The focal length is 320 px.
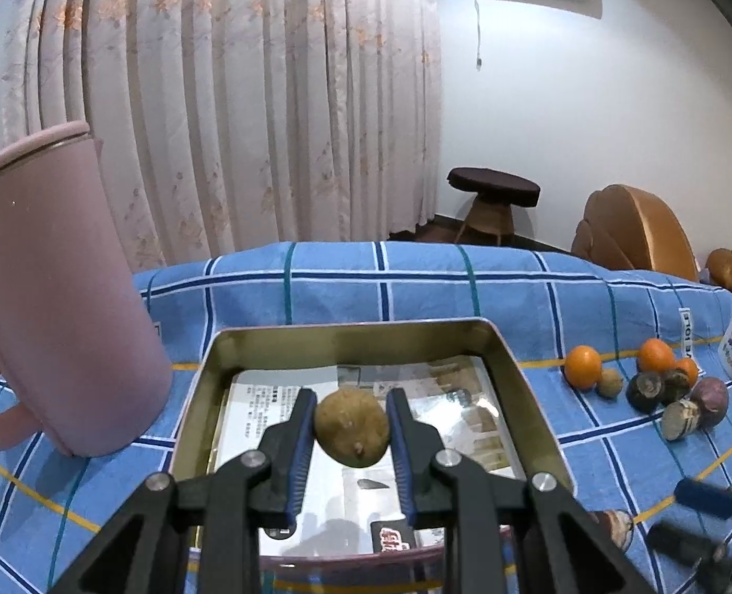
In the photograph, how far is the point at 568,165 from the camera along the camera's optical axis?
6.127 feet

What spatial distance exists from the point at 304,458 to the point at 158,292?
0.266 m

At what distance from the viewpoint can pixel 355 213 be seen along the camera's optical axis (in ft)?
5.049

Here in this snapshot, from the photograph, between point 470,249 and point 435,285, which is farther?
point 470,249

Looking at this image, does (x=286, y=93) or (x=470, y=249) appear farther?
(x=286, y=93)

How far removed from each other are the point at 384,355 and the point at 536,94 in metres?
2.453

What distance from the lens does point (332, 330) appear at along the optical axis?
216 mm

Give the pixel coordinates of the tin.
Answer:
(522, 405)

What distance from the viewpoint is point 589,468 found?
0.157m

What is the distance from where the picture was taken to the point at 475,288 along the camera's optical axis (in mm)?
263

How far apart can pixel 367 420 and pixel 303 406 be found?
0.022 metres

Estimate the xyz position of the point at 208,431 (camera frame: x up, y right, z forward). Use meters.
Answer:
(-0.084, -0.100, 0.171)

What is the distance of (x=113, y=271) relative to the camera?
0.162 metres

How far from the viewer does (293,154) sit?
1107 mm

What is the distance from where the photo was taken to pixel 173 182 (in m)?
0.705

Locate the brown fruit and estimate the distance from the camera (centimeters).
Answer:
(351, 434), 9.5 centimeters

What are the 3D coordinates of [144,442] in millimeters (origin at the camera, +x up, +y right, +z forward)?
(-102, -158, 171)

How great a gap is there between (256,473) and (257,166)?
3.521 feet

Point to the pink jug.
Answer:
[42, 295]

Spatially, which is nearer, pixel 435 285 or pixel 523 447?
pixel 523 447
